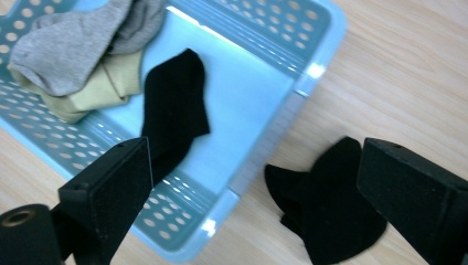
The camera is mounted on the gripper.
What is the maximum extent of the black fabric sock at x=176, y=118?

101 mm

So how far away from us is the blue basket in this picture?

247 mm

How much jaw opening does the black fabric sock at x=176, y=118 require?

58 mm

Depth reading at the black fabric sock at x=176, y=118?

226 mm

